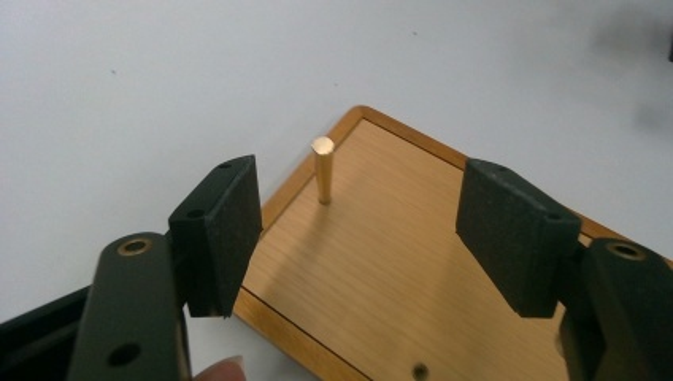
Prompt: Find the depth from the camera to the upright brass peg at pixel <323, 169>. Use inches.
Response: 5.5 in

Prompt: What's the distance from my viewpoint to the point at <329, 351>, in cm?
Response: 13.9 cm

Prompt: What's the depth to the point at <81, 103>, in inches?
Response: 7.9 in

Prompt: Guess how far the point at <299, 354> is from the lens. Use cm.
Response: 13.7 cm

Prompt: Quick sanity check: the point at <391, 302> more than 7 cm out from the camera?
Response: yes

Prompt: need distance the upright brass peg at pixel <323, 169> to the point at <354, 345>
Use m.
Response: 0.073 m

